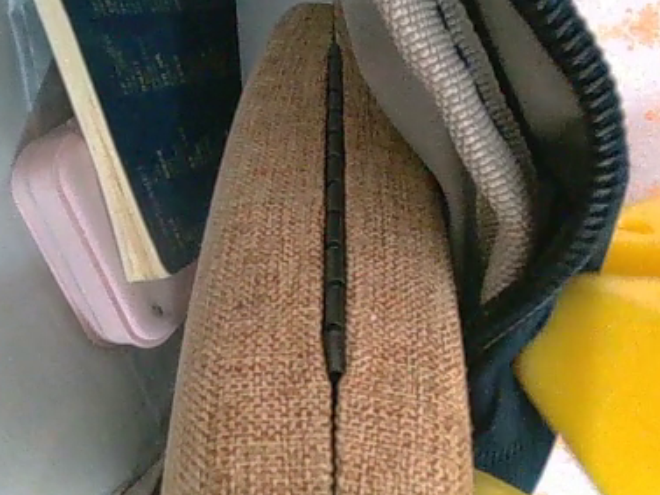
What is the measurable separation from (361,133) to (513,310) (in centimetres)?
2.8

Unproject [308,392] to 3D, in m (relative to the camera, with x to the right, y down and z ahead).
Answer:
(-0.002, 0.014, 0.064)

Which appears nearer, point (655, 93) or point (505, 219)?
point (505, 219)

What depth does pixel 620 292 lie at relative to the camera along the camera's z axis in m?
0.084

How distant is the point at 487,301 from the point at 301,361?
0.030 m

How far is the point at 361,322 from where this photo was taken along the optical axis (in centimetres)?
6.9

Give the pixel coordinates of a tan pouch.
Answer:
(314, 312)

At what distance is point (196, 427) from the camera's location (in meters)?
0.063

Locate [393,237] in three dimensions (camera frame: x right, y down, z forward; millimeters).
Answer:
(7, -1, 76)

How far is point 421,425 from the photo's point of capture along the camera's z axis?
0.216 feet

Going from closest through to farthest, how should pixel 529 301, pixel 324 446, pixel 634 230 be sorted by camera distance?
pixel 324 446, pixel 529 301, pixel 634 230

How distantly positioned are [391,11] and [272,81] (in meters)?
0.022

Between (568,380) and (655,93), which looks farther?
(655,93)

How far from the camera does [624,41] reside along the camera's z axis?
1.898 feet

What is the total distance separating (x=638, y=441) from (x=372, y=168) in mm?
45

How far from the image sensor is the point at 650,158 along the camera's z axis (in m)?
0.575

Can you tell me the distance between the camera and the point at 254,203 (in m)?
0.076

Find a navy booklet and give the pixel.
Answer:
(165, 67)

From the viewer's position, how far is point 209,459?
61 mm
